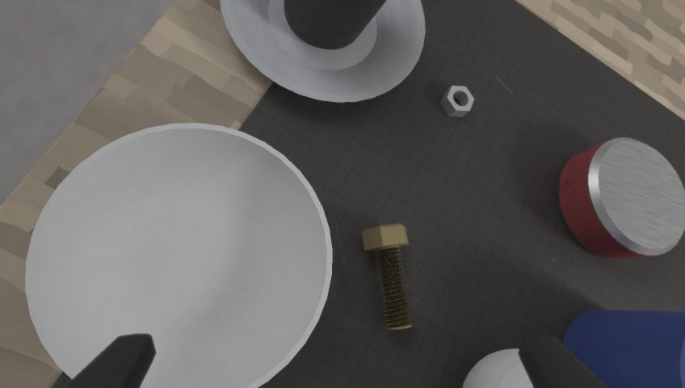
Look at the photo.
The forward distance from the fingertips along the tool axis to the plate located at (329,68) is 23 cm.
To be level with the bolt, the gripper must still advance 14 cm.
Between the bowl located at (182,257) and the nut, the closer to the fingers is the bowl.
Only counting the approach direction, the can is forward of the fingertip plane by 19 cm.
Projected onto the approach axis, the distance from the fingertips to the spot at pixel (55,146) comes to 16 cm.
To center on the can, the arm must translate right.
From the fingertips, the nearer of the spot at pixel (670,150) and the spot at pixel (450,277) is the spot at pixel (450,277).
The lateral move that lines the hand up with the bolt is 3 cm to the right.
